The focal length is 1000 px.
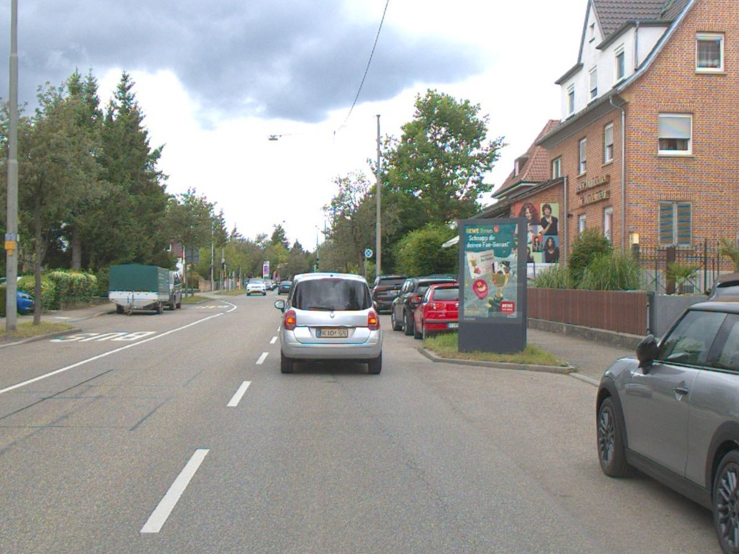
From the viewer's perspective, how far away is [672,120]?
122 feet

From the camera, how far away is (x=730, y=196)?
37.1 m

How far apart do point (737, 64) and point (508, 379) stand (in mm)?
26042

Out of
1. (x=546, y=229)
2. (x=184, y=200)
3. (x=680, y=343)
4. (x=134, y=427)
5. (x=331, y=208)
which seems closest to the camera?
(x=680, y=343)

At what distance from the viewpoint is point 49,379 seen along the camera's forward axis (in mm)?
15076

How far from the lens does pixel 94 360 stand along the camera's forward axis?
1837cm

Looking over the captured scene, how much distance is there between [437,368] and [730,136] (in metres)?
24.3

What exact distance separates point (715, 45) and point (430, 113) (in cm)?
3158

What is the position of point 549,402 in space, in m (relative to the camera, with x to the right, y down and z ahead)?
(2.30, 1.53, 12.88)

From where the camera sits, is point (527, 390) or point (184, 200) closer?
point (527, 390)

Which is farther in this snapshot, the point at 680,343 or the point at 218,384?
the point at 218,384

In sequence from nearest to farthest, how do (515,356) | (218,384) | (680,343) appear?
1. (680,343)
2. (218,384)
3. (515,356)

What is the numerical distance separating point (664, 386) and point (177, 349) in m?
15.5

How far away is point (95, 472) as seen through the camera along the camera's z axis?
7764mm

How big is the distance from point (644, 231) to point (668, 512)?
103ft

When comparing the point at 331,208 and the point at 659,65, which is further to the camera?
the point at 331,208

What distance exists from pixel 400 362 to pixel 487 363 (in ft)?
5.17

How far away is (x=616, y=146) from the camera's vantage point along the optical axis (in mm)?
38371

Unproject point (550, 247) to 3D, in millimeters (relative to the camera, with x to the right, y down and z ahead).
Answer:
(8083, -1276, 45161)

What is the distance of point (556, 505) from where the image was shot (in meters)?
6.95

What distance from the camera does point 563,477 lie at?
7.78m

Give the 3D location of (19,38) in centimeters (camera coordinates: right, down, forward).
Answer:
(-945, -613, 2680)

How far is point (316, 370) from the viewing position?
1665cm
